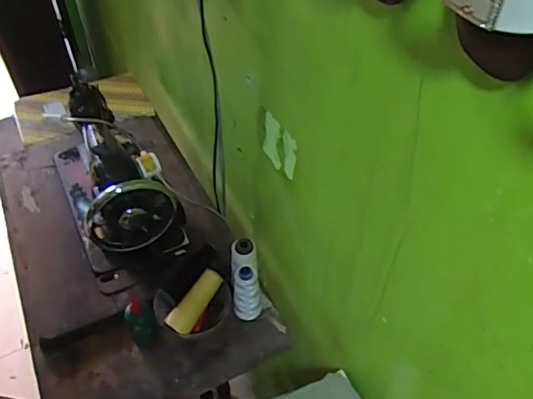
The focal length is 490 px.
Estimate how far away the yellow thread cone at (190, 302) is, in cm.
78.3
